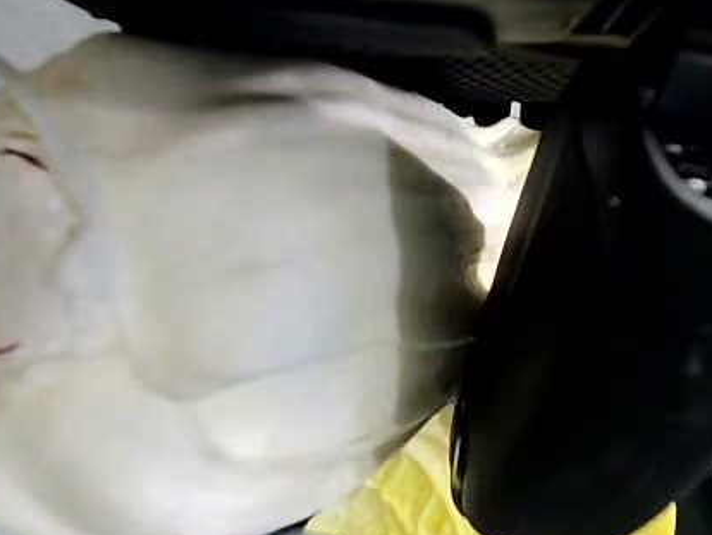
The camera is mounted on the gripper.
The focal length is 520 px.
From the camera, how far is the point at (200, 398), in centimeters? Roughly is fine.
8 centimeters
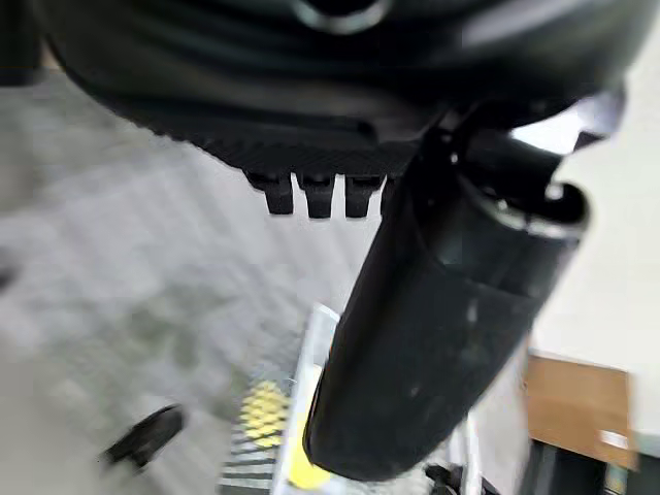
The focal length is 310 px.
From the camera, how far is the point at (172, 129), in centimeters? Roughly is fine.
6 centimeters
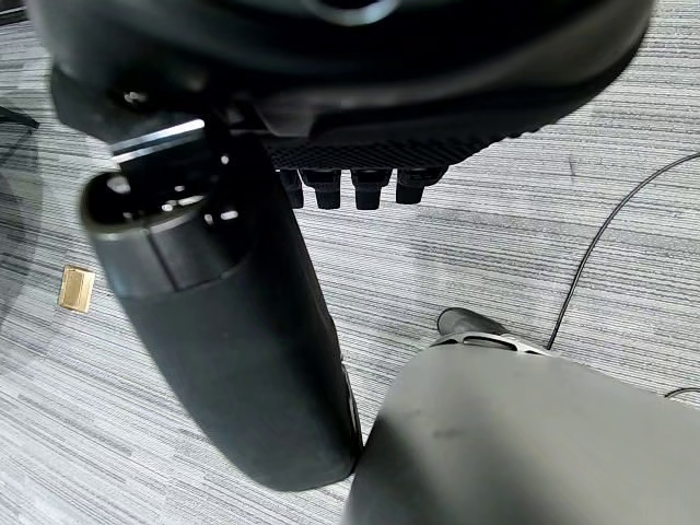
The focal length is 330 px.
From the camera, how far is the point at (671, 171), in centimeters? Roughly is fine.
50 centimeters
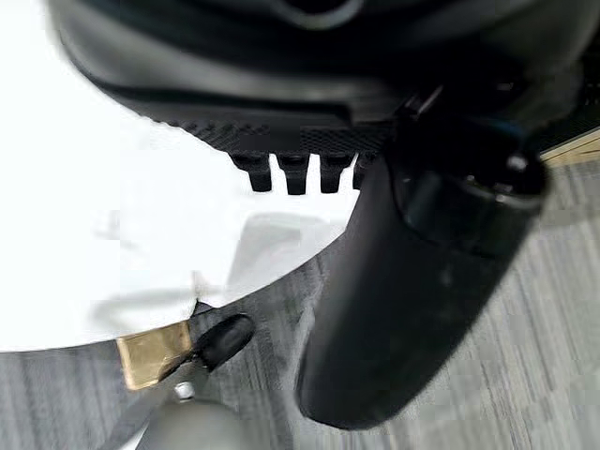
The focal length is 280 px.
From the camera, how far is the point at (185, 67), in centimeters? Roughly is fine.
5 centimeters
